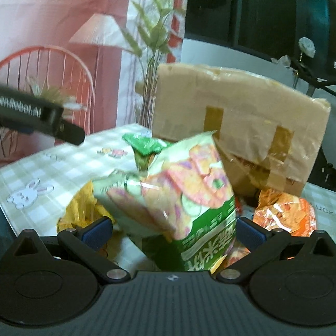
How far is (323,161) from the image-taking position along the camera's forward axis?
883mm

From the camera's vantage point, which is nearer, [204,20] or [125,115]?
[125,115]

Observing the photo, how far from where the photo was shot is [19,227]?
222 millimetres

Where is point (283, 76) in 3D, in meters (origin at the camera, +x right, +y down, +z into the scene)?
(0.977, -0.791, 1.309)

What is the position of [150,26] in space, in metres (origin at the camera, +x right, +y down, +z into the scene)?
(-0.075, -0.589, 0.645)

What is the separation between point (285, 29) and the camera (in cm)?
121.4

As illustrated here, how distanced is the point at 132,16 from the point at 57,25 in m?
0.304

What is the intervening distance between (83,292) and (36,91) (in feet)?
1.903

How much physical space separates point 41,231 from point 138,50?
70.7cm

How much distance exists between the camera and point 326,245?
2.40 inches

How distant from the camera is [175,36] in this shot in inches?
30.43

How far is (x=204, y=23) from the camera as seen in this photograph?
1169 mm

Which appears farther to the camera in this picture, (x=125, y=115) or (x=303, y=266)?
(x=125, y=115)

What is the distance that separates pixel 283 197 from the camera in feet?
0.727

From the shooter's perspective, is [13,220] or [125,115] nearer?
[13,220]

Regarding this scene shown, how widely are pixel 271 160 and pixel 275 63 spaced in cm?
154.5

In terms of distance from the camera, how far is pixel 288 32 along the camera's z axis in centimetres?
122.4
